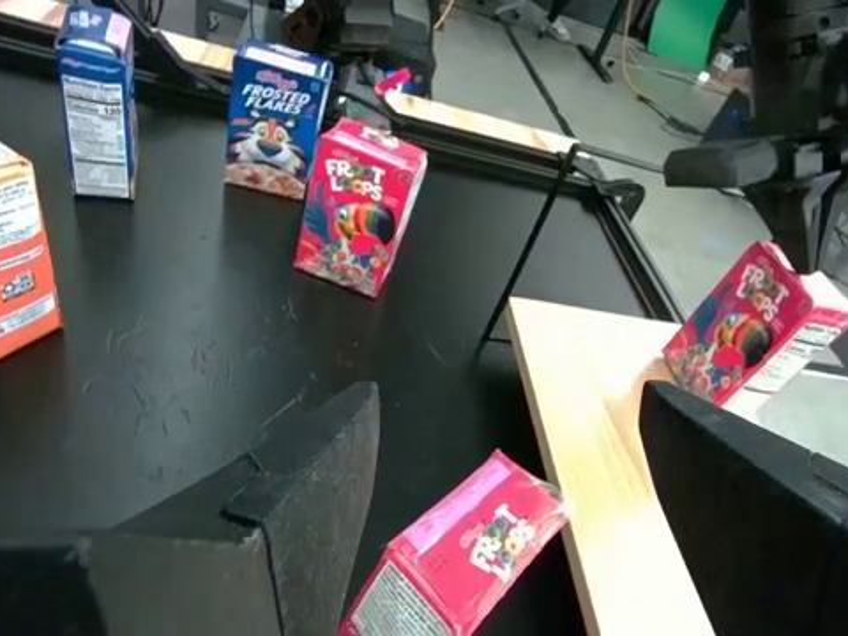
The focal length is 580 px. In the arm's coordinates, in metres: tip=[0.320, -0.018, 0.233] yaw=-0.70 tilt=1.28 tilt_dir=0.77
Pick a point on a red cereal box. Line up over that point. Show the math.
Red cereal box: at (456, 559)
Going straight down, the gripper lands: below the picture
Gap right in the picture: about 0.020 m
Gap up in the picture: about 0.034 m
Picture right, in the arm's axes = (cos(yaw), sin(yaw)) = (cos(-0.70), sin(-0.70)) = (0.765, -0.644)
Picture up, in the arm's axes = (-sin(yaw), cos(yaw)) = (0.644, 0.765)
Move = gap right * picture right + gap up * picture up = 0.020 * (0.765, -0.644) + 0.034 * (0.644, 0.765) = (0.037, 0.013) m
Goal = tip + move = (0.320, -0.018) + (0.037, 0.013) = (0.357, -0.005) m
Length of the move = sqrt(0.037^2 + 0.013^2) = 0.039 m
Lined up to begin with (within 0.02 m)? 0.039 >= 0.02, so no
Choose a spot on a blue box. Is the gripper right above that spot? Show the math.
Blue box: at (283, 78)
Going straight down, the gripper lands: below the picture
Gap right in the picture: about -0.139 m
Gap up in the picture: about 0.412 m
Picture right, in the arm's axes = (cos(yaw), sin(yaw)) = (cos(-0.70), sin(-0.70)) = (0.765, -0.644)
Picture up, in the arm's axes = (-sin(yaw), cos(yaw)) = (0.644, 0.765)
Move = gap right * picture right + gap up * picture up = -0.139 * (0.765, -0.644) + 0.412 * (0.644, 0.765) = (0.159, 0.405) m
Goal = tip + move = (0.320, -0.018) + (0.159, 0.405) = (0.479, 0.387) m
Length of the move = sqrt(0.159^2 + 0.405^2) = 0.435 m
Lined up (within 0.02 m)? 0.435 >= 0.02, so no
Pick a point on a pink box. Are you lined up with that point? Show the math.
Pink box: at (774, 315)
Going straight down, the gripper lands: below the picture
Gap right in the picture: about 0.231 m
Gap up in the picture: about 0.227 m
Picture right, in the arm's axes = (cos(yaw), sin(yaw)) = (cos(-0.70), sin(-0.70)) = (0.765, -0.644)
Picture up, in the arm's axes = (-sin(yaw), cos(yaw)) = (0.644, 0.765)
Move = gap right * picture right + gap up * picture up = 0.231 * (0.765, -0.644) + 0.227 * (0.644, 0.765) = (0.323, 0.025) m
Goal = tip + move = (0.320, -0.018) + (0.323, 0.025) = (0.643, 0.007) m
Length of the move = sqrt(0.323^2 + 0.025^2) = 0.324 m
Lined up (within 0.02 m)? 0.324 >= 0.02, so no
